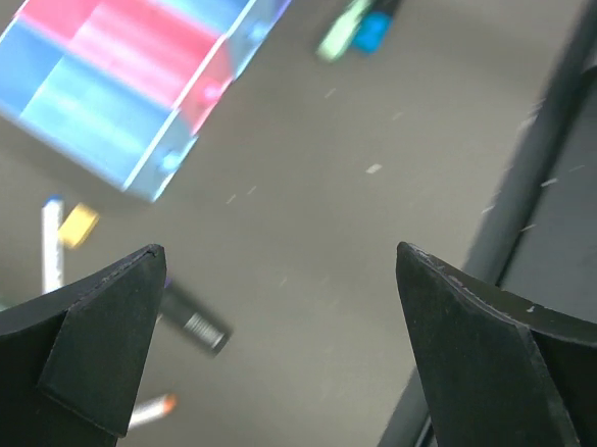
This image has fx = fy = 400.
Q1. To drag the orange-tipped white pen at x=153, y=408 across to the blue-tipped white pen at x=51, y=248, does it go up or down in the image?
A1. up

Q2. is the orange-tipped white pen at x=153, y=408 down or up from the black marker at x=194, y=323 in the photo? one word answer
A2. down

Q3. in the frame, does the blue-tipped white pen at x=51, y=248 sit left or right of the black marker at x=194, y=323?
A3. left

